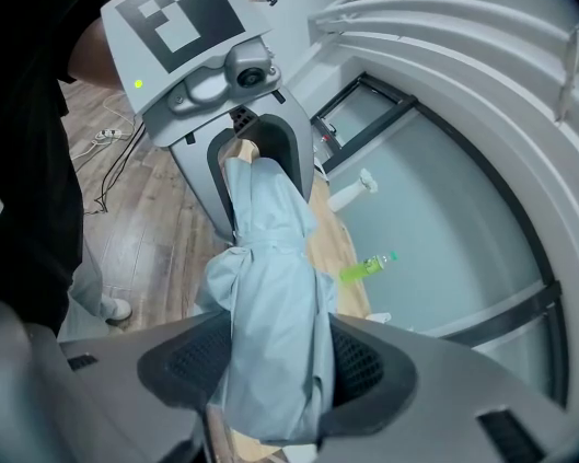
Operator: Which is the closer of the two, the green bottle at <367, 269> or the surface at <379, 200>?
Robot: green bottle at <367, 269>
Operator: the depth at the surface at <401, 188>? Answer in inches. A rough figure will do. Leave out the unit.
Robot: 44
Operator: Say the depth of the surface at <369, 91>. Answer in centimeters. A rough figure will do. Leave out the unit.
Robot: 146
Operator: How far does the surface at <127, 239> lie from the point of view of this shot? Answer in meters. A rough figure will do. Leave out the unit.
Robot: 0.69
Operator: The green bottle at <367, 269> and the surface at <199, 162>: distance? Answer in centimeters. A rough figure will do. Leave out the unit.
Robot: 64
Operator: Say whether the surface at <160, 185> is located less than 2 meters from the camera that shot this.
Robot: yes
